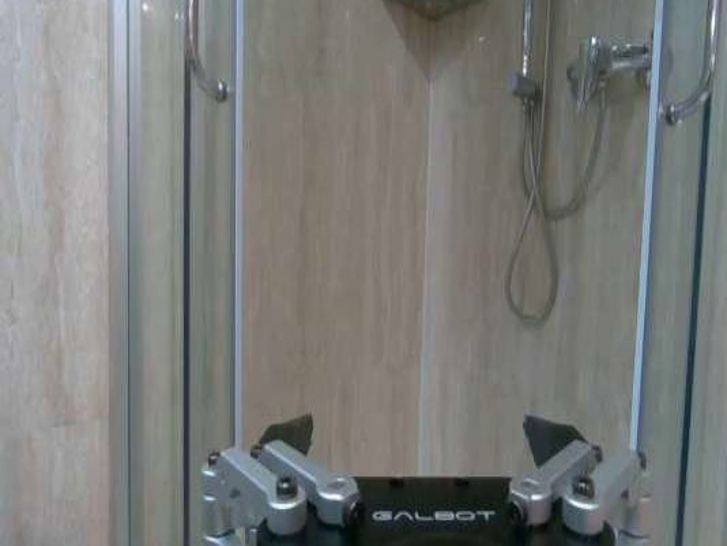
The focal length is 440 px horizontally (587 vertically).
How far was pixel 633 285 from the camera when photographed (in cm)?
94.4

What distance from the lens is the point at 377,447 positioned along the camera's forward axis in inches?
54.66

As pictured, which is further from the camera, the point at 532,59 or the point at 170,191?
the point at 532,59

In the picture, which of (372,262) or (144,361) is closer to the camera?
(144,361)

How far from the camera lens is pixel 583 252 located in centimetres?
103.5

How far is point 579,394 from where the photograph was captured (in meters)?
1.038

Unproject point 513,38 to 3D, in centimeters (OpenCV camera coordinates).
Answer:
(41.5, -48.3, 120.0)

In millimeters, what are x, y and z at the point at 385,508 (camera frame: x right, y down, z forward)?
(8, 60, 151)

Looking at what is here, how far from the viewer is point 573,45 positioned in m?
1.063

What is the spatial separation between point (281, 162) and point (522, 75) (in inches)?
24.76

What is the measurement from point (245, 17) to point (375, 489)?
1.087m

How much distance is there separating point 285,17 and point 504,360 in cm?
88.7

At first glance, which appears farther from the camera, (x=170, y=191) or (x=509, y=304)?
(x=509, y=304)

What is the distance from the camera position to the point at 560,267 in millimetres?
1081

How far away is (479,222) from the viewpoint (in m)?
1.277

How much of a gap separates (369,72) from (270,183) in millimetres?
402

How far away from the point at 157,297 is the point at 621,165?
1.041 metres

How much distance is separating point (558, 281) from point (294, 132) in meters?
0.732

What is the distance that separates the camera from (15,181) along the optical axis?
0.841 m

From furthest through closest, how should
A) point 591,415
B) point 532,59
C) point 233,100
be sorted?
point 532,59
point 591,415
point 233,100

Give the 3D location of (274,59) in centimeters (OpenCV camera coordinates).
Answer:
(-21.9, -39.8, 112.8)

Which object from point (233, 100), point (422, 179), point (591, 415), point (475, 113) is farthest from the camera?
point (422, 179)

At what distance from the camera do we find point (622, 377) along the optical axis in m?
0.956
